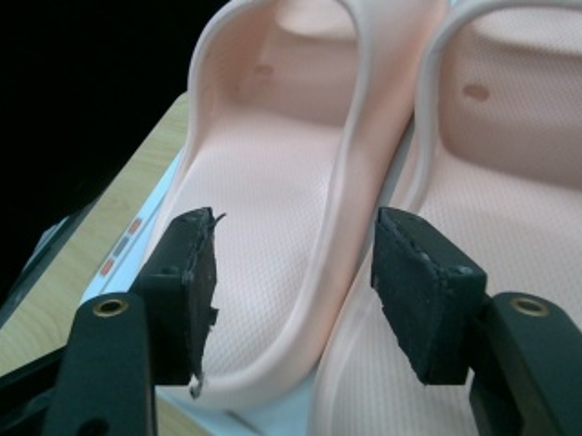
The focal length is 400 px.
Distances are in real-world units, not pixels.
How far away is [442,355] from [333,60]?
0.17 meters

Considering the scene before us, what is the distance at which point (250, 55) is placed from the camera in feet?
0.68

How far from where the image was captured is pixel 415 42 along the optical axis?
176 millimetres

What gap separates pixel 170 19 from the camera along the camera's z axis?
1239mm

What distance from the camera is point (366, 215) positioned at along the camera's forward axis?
166 millimetres

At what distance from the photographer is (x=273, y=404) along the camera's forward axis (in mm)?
149

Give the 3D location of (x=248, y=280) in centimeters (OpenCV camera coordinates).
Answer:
(-1.7, 2.5, 15.7)

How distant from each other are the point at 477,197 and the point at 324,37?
0.370 feet

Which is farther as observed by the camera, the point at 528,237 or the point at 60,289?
the point at 60,289

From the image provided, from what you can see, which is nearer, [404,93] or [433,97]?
[433,97]

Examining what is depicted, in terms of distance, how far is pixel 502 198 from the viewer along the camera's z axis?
0.15m

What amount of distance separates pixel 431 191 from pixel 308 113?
7.4 centimetres

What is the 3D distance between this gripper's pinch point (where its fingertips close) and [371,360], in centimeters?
5.4

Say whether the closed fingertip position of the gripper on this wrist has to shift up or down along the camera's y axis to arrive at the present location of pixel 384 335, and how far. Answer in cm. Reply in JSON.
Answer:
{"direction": "down", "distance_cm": 3.4}

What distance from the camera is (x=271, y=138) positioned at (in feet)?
0.63

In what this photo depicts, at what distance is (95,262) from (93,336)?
1.402ft

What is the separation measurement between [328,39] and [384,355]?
0.15 meters

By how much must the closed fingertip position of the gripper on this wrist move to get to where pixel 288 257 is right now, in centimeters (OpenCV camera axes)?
(-0.2, 0.9, 4.7)

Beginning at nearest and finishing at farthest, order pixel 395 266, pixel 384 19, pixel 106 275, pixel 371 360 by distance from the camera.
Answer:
pixel 395 266 < pixel 371 360 < pixel 384 19 < pixel 106 275

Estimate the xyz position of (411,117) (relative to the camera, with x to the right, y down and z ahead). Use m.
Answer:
(0.056, -0.047, 0.190)

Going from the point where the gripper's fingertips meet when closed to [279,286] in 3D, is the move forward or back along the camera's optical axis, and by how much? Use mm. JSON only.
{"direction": "forward", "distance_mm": 42}

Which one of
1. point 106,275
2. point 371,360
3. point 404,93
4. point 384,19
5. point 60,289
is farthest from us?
point 60,289

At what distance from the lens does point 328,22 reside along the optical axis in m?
0.21

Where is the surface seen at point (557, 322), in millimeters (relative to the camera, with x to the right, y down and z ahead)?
(44, 17, 68)

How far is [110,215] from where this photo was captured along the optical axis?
47.2 cm

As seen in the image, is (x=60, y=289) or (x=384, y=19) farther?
(x=60, y=289)

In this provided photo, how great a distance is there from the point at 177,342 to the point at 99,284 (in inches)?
5.91
